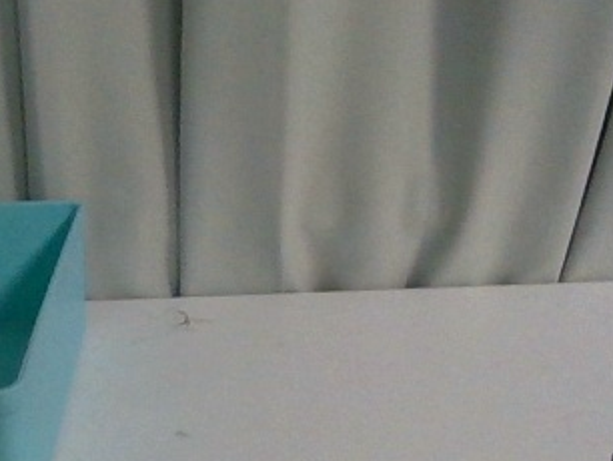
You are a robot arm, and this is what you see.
By my estimate, the spot at [441, 193] is 26.2 in from the camera.
By my estimate, the spot at [71, 213] is 22.7 in from the camera.
By my estimate, the spot at [97, 451] is 19.1 in from the camera.
By my estimate, the spot at [163, 131] is 23.4 in from the camera.
By my estimate, the spot at [33, 77] is 21.2 in from the camera.
By my estimate, the spot at [447, 187] is 26.1 in from the camera.
